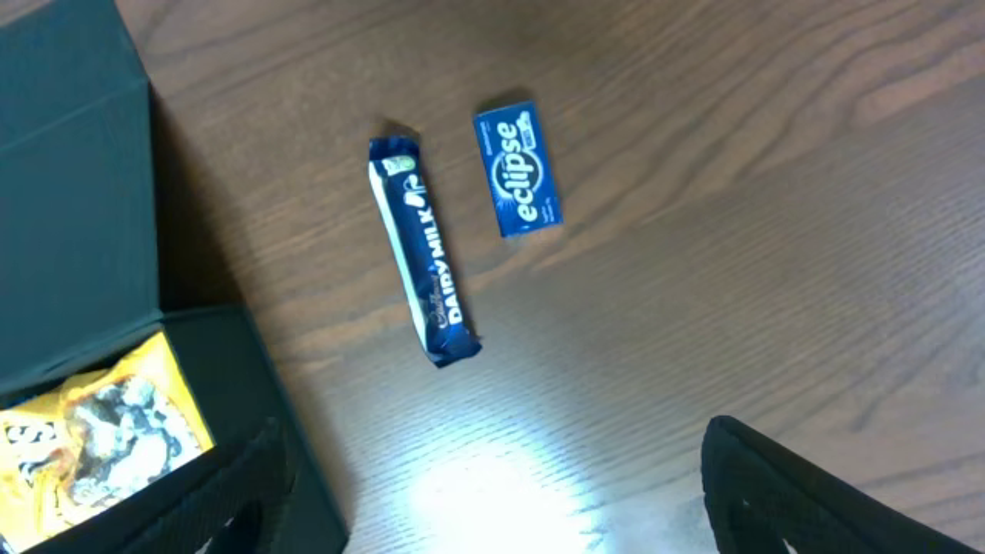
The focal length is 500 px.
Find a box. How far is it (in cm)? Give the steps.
Location: (517, 170)
Opposite edges: (503, 107), (533, 230)
Span in the image = √((533 - 503)² + (230 - 107)²) = 127 px
True span ≈ 7.6 cm
Distance from the camera = focal length · true span / span in the image = 500 · 7.6 / 127 = 29.9 cm
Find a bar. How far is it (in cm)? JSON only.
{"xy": [425, 254], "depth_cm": 30.5}
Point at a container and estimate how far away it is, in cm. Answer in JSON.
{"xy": [77, 185], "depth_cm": 31.4}
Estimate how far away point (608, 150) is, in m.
0.32
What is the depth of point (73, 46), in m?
0.34
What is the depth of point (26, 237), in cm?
30.6
